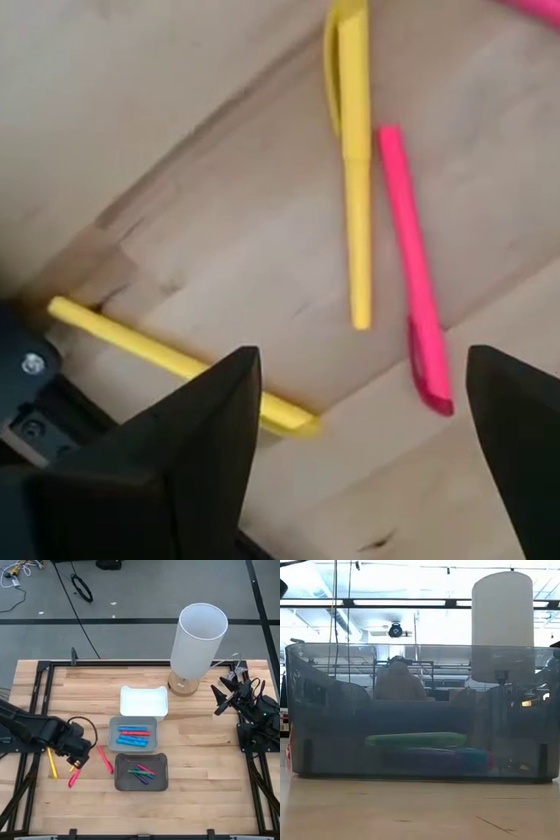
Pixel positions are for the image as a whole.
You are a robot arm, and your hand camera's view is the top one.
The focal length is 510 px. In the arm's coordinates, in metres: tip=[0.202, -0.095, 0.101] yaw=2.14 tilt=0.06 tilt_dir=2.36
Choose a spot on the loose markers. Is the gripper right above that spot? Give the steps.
Loose markers: at (355, 171)
Going straight down, the gripper lands at: (332, 242)
Offset right in the picture ≈ 0.009 m
Offset up in the picture ≈ 0.031 m
Picture right, in the arm's axes = (cos(yaw), sin(yaw)) = (cos(2.14), sin(2.14)) = (-0.539, 0.842)
Picture up, in the arm's axes = (-sin(yaw), cos(yaw)) = (-0.842, -0.539)
Move = offset right × picture right + offset up × picture up = 0.009 × (-0.539, 0.842) + 0.031 × (-0.842, -0.539) = (-0.031, -0.009) m
Target = tip + move = (0.202, -0.095) + (-0.031, -0.009) = (0.171, -0.104) m
Distance to move = √((-0.031)² + (-0.009)²) = 0.032 m
Lined up (within 0.02 m)? 0.032 ≥ 0.02, so no
